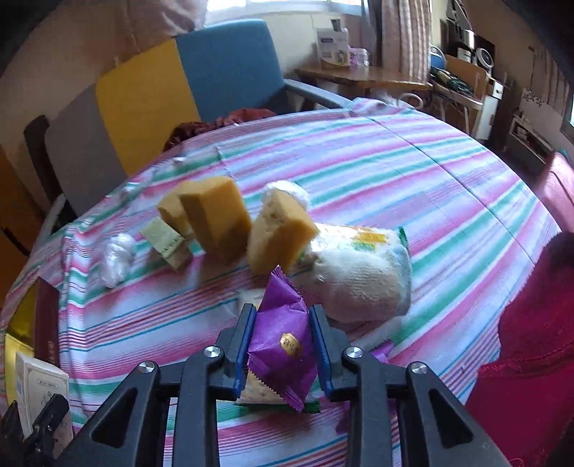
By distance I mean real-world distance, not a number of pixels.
Query: Kindly provide the distance between point (334, 151) and point (461, 266).
Result: 25.5 centimeters
Query: Kindly provide the distance between point (276, 231) and point (265, 106).
Result: 81.0 centimeters
Query: Kindly provide the distance between point (151, 198) and point (222, 145).
Result: 15.8 centimeters
Query: Guess how far point (276, 231) is from the lens.
Result: 17.3 centimeters
Query: Does point (461, 266) appear closer to the camera than point (334, 151) in this picture? Write 1 for yes and 0 for no.
Result: 1
Query: Range to point (222, 145)?
Result: 36.1 centimeters
Query: Point (265, 106) and point (151, 198): which of them is farther from the lens?
Result: point (265, 106)
Query: Tell me the distance from the camera to point (180, 112).
Result: 65.8 centimeters
